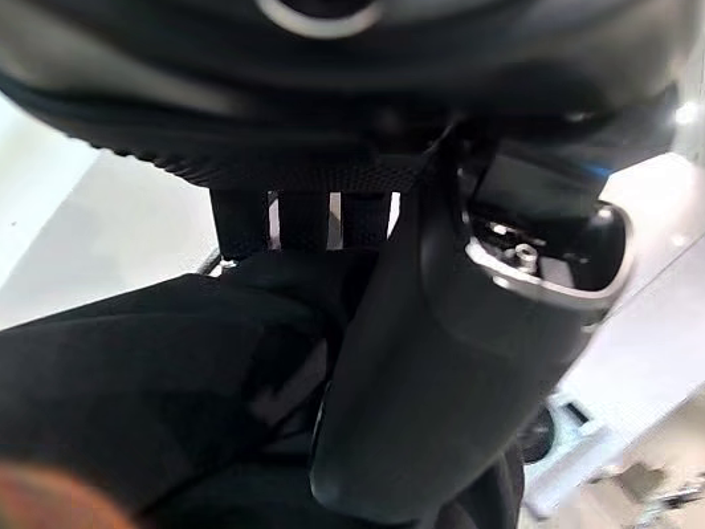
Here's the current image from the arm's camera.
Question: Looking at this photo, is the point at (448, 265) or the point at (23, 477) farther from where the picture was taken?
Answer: the point at (23, 477)

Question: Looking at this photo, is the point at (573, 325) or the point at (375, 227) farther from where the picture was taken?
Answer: the point at (375, 227)

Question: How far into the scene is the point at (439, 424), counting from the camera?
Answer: approximately 3.1 inches

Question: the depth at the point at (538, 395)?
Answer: approximately 2.9 inches

